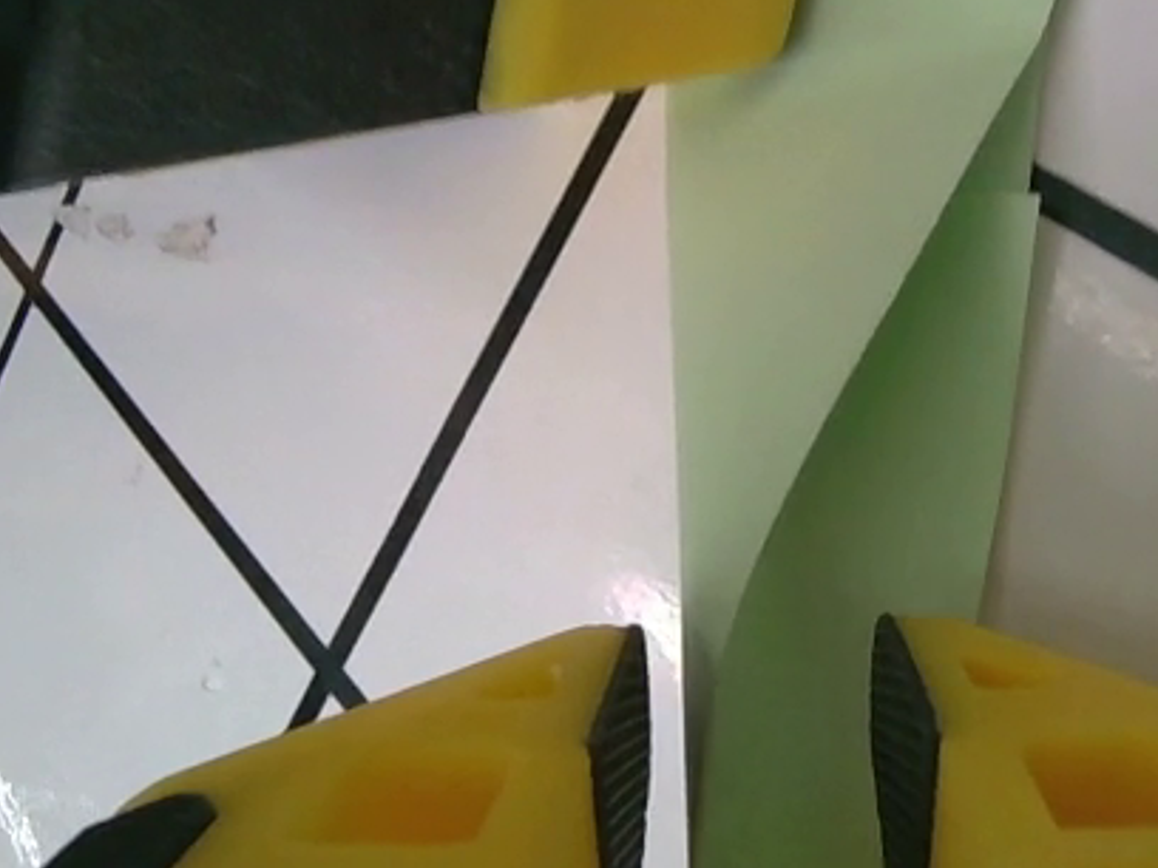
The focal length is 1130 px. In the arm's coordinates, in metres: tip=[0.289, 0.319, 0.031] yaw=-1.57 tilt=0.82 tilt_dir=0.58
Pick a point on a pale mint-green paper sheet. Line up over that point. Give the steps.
Pale mint-green paper sheet: pixel (847, 205)
Spot straight below the gripper: (864, 649)
Error right in the picture ≈ 0.001 m
Error up in the picture ≈ 0.044 m
Picture right, in the arm's axes = (cos(yaw), sin(yaw)) = (cos(-1.57), sin(-1.57)) = (0.001, -1.000)
Picture up, in the arm's axes = (-sin(yaw), cos(yaw)) = (1.000, 0.001)
Move = error right · picture right + error up · picture up = 0.001 · (0.001, -1.000) + 0.044 · (1.000, 0.001) = (0.044, -0.001) m
New position = tip + move = (0.289, 0.319) + (0.044, -0.001) = (0.333, 0.318) m
Distance to move = √(0.044² + (-0.001)²) = 0.044 m
Lined up before moving (within 0.02 m)? 0.044 ≥ 0.02, so no
